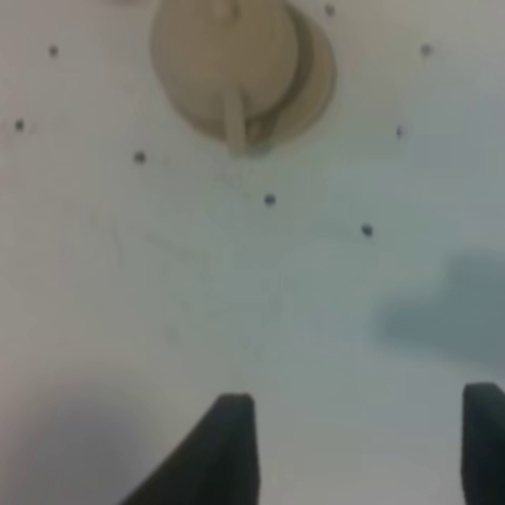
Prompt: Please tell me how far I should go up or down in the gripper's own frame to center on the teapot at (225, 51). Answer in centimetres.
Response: up: 4.4

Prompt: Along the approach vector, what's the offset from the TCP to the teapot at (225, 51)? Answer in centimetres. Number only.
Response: 27.5

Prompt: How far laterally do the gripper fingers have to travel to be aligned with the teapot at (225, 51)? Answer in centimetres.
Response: left: 6.0

